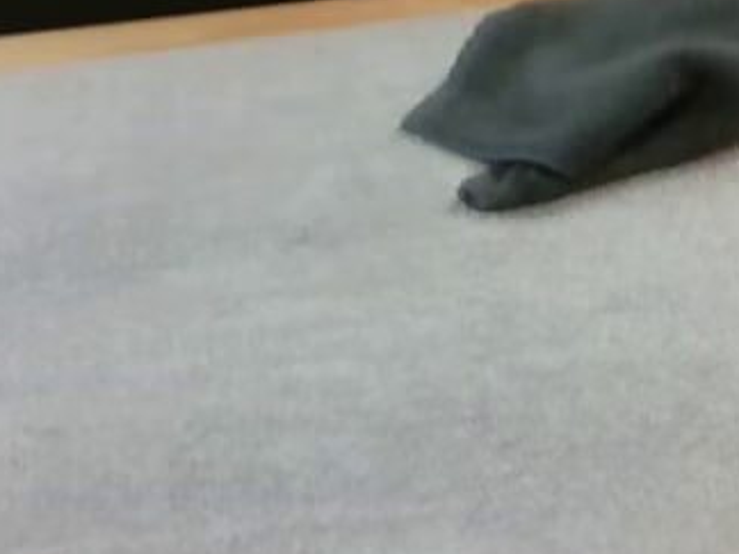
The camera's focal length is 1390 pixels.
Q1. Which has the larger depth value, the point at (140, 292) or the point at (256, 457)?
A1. point at (140, 292)

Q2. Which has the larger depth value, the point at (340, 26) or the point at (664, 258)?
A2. point at (340, 26)

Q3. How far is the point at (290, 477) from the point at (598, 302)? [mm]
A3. 151

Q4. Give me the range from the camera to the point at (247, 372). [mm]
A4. 596

